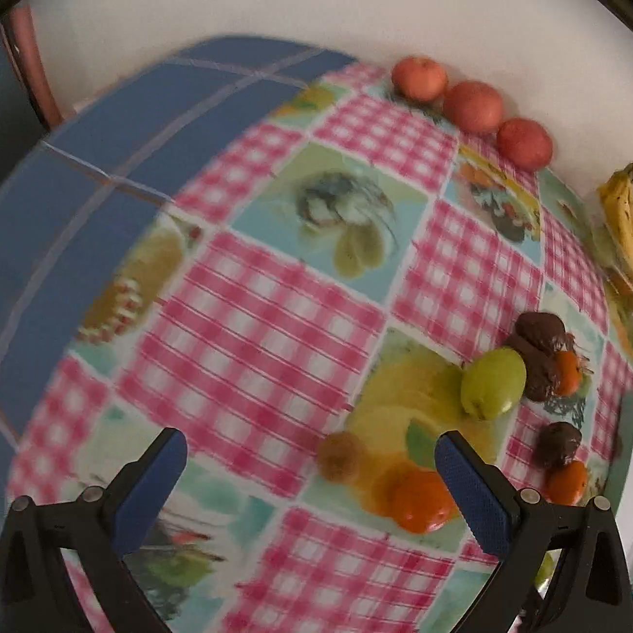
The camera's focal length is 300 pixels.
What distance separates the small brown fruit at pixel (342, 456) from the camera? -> 13.6 centimetres.
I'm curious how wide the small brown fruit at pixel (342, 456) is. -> 2.2 centimetres.
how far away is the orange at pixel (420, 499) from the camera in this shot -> 13.0 centimetres.
